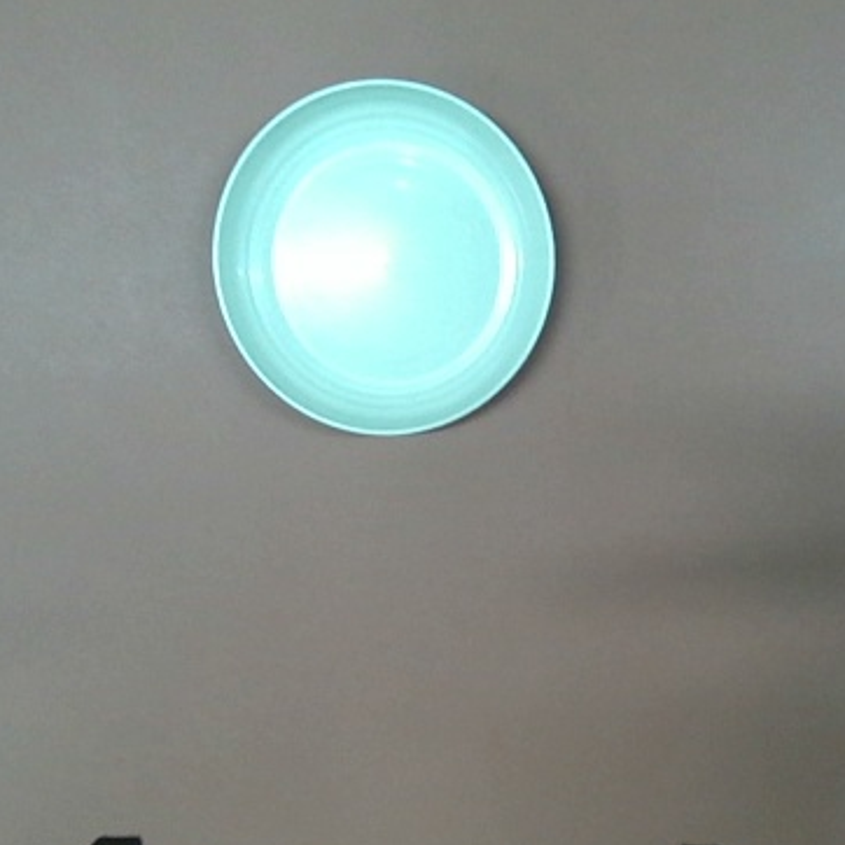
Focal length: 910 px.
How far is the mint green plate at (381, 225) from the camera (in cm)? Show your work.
True size ~ 19.9 cm
Edges: (383, 80), (383, 433)
Size in pixels = 433 - 80 = 353 px
Depth = focal length * true size / size in pixels = 910 * 19.9 / 353 = 51.3 cm
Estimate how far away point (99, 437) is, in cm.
57.9
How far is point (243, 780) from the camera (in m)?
0.635
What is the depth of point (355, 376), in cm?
56.0
